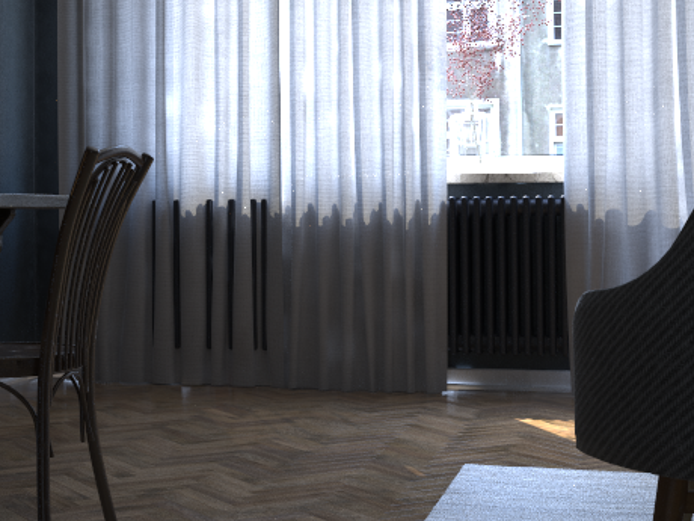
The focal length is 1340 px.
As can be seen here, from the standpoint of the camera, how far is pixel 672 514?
1759mm

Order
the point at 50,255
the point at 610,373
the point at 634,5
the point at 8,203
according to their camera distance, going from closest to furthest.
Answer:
1. the point at 610,373
2. the point at 8,203
3. the point at 634,5
4. the point at 50,255

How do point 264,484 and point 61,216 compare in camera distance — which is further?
point 61,216

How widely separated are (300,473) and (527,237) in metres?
1.84

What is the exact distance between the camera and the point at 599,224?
16.3 feet

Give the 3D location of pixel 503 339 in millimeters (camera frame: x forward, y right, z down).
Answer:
(5107, 582, 291)

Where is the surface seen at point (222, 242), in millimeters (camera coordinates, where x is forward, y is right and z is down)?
(5308, -496, -72)

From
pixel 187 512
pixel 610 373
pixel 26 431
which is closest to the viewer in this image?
pixel 610 373

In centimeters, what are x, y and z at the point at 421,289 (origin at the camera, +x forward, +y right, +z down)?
(517, 28, 11)

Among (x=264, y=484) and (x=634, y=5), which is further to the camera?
(x=634, y=5)

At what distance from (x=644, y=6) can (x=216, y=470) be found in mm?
2473

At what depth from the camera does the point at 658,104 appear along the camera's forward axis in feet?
16.1

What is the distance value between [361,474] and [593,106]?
1998 mm

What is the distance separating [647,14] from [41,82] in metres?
2.51

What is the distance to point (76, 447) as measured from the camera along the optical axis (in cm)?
391

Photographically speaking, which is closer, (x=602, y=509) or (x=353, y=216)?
(x=602, y=509)

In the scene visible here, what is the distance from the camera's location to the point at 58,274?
2.57 meters

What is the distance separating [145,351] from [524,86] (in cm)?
187

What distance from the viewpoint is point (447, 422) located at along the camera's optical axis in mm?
4438

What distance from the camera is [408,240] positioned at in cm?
510

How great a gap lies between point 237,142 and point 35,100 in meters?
1.01

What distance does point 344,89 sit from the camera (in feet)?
16.8

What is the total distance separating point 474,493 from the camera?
3.29 metres
